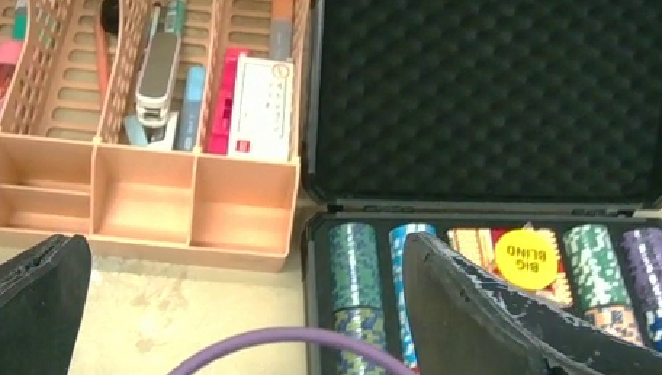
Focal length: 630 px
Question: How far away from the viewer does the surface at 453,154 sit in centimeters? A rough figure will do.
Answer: around 56cm

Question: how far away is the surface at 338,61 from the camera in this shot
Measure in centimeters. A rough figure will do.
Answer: around 52cm

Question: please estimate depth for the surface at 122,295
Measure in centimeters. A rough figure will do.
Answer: around 52cm

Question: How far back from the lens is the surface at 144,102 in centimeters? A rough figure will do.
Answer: around 53cm

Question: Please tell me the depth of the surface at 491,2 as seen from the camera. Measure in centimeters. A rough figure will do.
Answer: around 53cm

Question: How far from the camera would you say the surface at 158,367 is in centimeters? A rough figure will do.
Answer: around 50cm

